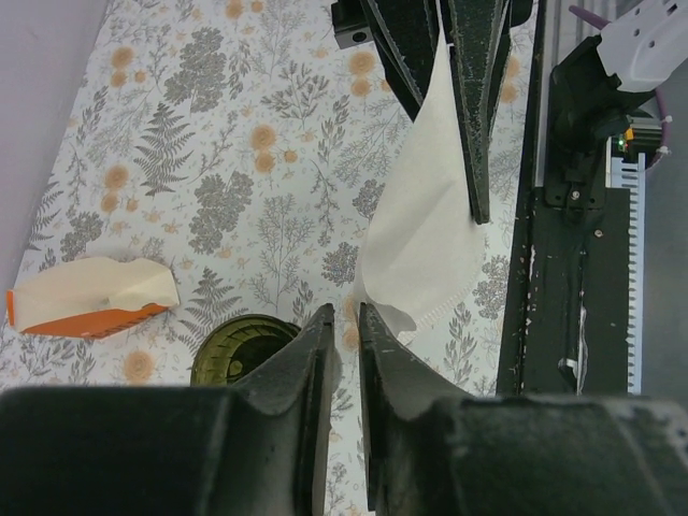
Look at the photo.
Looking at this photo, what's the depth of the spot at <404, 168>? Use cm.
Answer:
About 12.9 centimetres from the camera.
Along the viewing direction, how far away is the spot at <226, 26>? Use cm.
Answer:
It's about 67.3 centimetres away.
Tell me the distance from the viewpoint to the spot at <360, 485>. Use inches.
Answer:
The depth is 19.6 inches.
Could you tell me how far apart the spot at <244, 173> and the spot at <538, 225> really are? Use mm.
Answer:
~405 millimetres
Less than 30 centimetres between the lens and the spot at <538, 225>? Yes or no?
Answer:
no
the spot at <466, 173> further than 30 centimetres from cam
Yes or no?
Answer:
no
